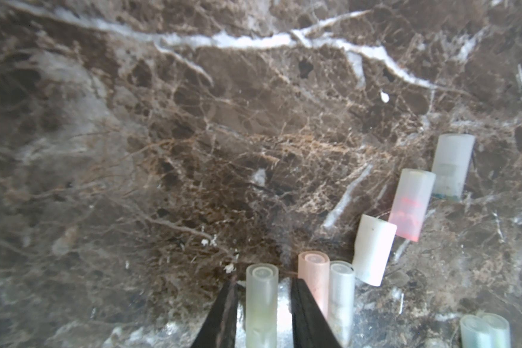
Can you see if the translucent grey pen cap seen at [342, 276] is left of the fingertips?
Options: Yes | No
No

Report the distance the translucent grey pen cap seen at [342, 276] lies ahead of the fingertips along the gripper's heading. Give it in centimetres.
0.6 centimetres.

